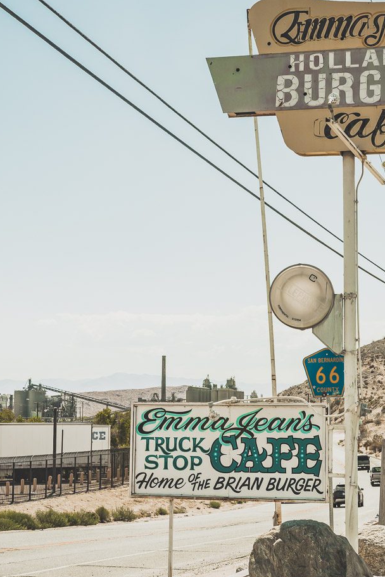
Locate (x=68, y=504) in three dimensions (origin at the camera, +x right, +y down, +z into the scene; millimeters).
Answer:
(-5617, 9835, 36241)

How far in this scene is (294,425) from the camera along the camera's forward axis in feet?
27.0

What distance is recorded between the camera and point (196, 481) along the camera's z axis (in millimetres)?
8440

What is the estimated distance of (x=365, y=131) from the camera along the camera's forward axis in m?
8.91

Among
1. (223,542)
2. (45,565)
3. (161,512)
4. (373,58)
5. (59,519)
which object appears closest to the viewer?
(373,58)

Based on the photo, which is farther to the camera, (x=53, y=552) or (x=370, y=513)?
(x=370, y=513)

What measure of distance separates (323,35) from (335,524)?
2112 cm

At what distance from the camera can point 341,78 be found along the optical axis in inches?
351

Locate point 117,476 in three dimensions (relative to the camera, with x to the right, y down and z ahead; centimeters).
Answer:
(-469, 1183, 4988)

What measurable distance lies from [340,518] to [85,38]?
2448cm

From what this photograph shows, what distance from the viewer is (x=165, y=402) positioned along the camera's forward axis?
8.68m

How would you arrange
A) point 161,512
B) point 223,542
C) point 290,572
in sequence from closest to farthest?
point 290,572, point 223,542, point 161,512

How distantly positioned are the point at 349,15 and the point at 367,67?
0.75 m

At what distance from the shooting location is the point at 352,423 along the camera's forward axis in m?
8.11

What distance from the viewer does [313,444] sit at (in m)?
8.13

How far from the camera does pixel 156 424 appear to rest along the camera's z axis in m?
8.74

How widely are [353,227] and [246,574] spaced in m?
7.06

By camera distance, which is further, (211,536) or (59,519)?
(59,519)

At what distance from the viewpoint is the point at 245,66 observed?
9.19m

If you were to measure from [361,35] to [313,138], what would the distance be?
4.25ft

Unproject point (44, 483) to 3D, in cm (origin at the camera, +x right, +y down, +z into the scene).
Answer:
(-970, 1278, 5220)

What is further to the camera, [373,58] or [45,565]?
[45,565]

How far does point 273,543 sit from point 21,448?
53184 mm
